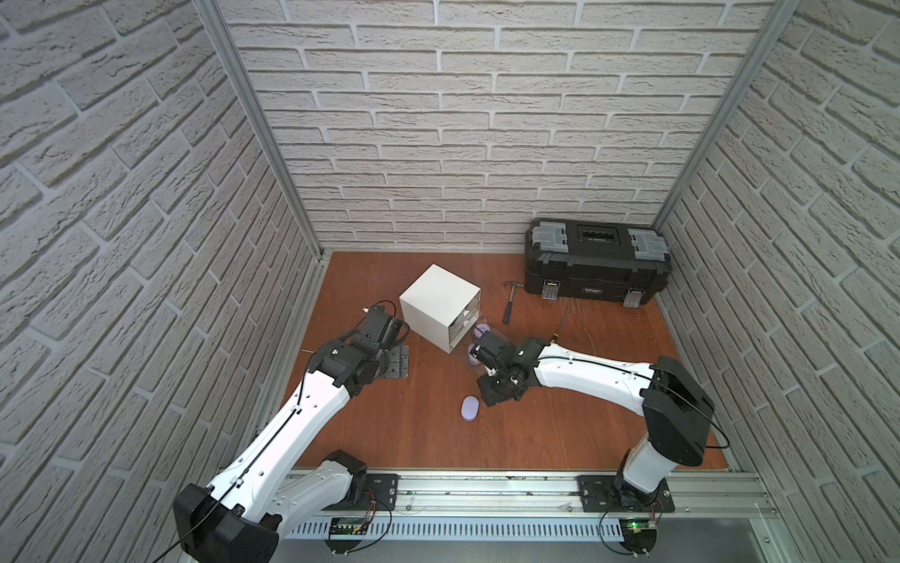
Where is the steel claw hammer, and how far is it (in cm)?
(513, 285), 112.0 cm
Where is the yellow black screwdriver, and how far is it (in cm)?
(566, 309), 106.8 cm
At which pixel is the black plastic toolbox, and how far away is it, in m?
(566, 257), 0.980 m
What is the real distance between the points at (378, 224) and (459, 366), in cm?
56.6
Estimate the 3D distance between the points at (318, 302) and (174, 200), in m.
0.509
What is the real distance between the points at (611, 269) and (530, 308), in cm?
26.2
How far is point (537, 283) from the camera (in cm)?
103.2
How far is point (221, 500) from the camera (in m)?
0.381
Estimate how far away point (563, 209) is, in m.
1.121
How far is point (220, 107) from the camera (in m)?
0.767
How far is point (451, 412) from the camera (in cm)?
87.2
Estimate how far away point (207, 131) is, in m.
0.720
